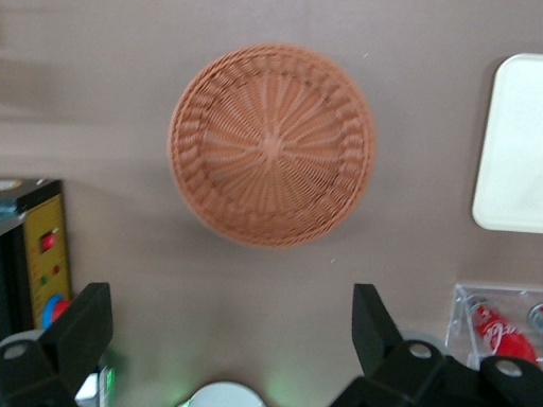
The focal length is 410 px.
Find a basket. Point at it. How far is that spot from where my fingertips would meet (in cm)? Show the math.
Where the fingertips would meet: at (235, 289), depth ≈ 16.3 cm
Basket: at (273, 144), depth ≈ 62.8 cm
Ahead = object depth - fingertip depth = 62.8 - 16.3 = 46.5 cm
Right of the fingertips ≈ 2.3 cm
Down from the fingertips ≈ -7.3 cm
Distance = sqrt(ahead^2 + right^2 + down^2) = sqrt(46.5^2 + 2.3^2 + (-7.3)^2) = 47.1 cm
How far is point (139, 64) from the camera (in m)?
0.62
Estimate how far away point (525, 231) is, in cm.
64.6
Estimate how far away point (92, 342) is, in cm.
13.3
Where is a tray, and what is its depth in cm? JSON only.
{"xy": [527, 142], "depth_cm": 61.7}
